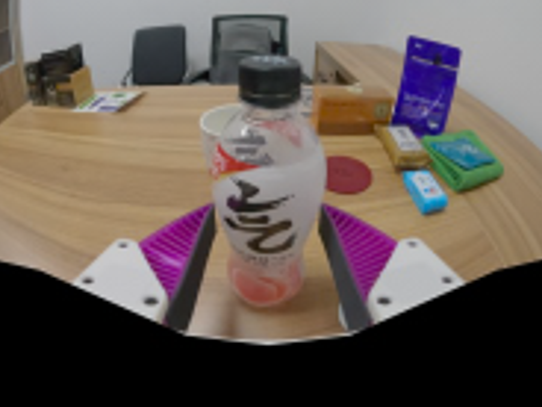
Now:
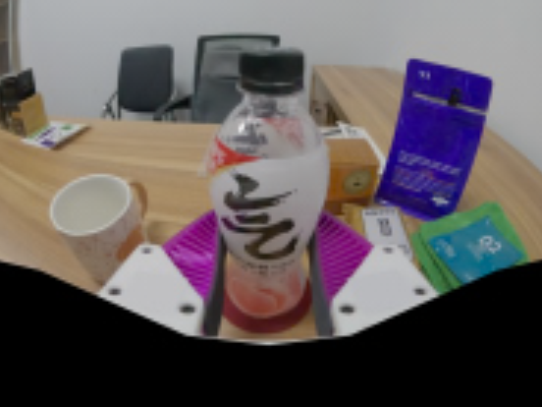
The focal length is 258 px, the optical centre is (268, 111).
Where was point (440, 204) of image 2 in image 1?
[432, 128]
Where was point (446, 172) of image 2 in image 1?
[435, 106]
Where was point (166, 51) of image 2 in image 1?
[180, 30]
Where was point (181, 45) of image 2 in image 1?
[192, 25]
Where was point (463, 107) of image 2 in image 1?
[443, 66]
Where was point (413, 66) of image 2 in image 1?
[411, 40]
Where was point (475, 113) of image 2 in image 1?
[450, 69]
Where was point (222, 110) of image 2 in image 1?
hidden
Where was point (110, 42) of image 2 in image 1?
[120, 24]
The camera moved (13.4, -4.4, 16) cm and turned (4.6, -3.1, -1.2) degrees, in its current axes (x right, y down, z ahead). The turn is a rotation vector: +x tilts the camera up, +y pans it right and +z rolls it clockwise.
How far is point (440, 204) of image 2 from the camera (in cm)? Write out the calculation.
Match in image 1: (432, 128)
Lens distortion: too large to triangulate
Estimated depth ≈ 26.2 cm
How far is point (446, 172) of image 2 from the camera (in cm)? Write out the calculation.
Match in image 1: (435, 106)
Lens distortion: too large to triangulate
Estimated depth ≈ 25.8 cm
